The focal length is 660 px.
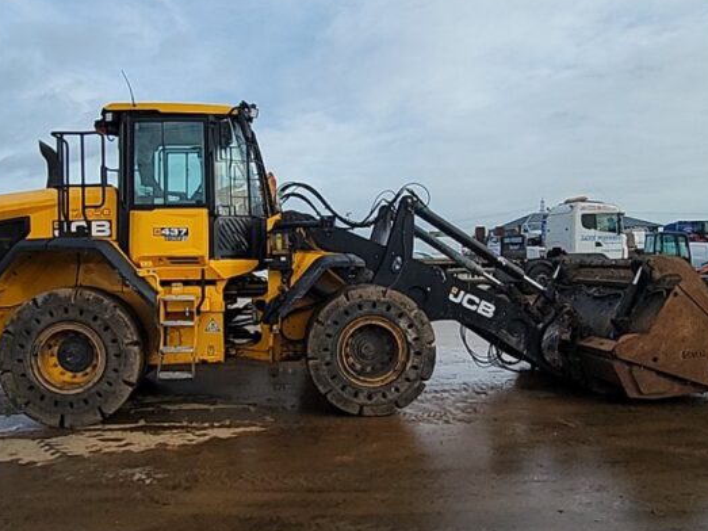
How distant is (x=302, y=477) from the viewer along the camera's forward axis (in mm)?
4431

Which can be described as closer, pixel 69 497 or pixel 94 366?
pixel 69 497

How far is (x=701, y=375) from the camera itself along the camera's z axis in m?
6.19

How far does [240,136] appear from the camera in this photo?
608cm

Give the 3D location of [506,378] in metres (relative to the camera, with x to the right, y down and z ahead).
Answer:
(1.74, 1.30, 7.70)

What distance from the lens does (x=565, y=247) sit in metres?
27.2

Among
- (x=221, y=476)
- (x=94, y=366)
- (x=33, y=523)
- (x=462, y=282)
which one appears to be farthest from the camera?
(x=462, y=282)

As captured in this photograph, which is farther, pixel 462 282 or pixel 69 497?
pixel 462 282

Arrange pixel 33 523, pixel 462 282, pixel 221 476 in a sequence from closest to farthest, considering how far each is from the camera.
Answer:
pixel 33 523 → pixel 221 476 → pixel 462 282

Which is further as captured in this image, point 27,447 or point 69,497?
point 27,447

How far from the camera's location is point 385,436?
17.4 feet

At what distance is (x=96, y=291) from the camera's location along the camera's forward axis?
5.54 m

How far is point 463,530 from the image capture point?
3.70m

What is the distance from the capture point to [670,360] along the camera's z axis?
6.16 metres

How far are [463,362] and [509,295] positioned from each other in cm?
230

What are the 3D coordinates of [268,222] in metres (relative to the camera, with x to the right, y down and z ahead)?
(-0.81, -0.40, 6.15)

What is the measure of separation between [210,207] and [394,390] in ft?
7.58

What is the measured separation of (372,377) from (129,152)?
2.94 m

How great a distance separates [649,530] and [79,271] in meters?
4.80

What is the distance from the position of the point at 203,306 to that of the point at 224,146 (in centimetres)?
147

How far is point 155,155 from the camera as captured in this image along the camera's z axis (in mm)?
5723

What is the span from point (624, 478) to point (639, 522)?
0.69m

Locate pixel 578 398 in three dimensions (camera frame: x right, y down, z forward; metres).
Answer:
(2.19, 1.31, 6.66)
